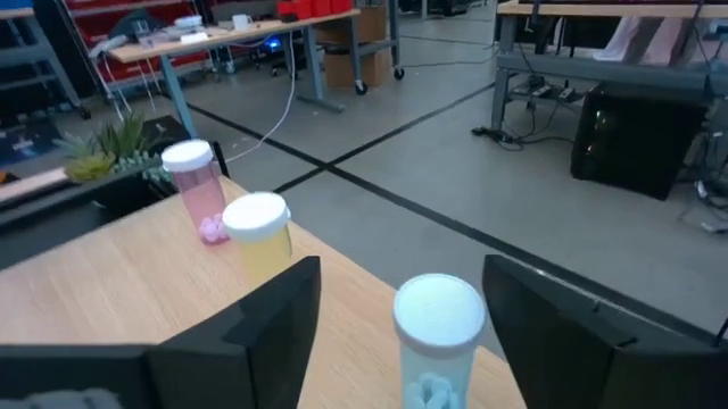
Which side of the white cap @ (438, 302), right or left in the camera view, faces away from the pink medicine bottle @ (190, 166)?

right

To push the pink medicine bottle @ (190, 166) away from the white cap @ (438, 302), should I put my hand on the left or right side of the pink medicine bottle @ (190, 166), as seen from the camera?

right

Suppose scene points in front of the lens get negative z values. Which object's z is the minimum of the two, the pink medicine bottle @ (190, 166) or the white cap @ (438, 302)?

the pink medicine bottle

